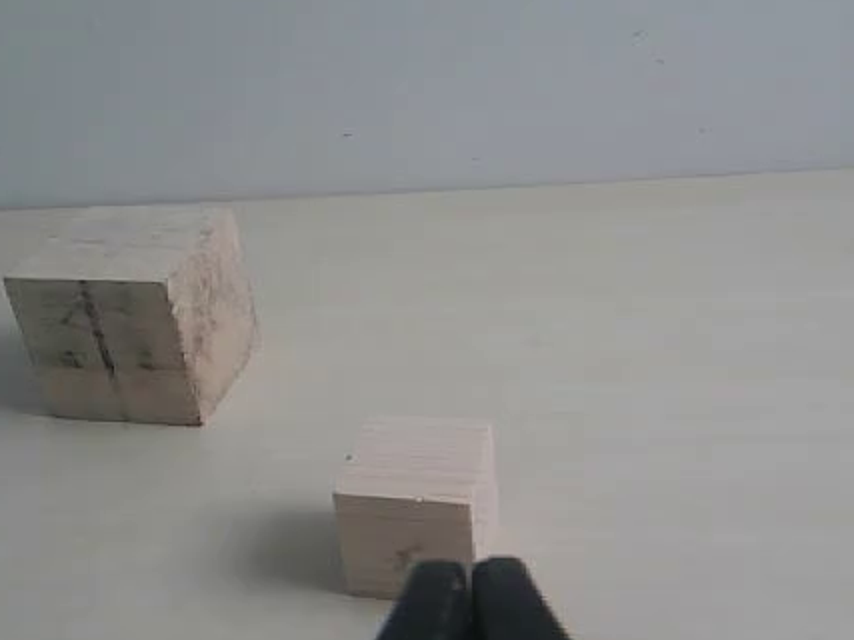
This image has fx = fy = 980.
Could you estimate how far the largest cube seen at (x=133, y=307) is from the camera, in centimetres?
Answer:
43.5 cm
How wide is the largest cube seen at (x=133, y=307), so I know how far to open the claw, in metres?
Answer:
0.107 m
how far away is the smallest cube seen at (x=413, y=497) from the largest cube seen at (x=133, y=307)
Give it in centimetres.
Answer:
17.4 cm
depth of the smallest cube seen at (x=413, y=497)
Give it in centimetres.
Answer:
33.9 cm
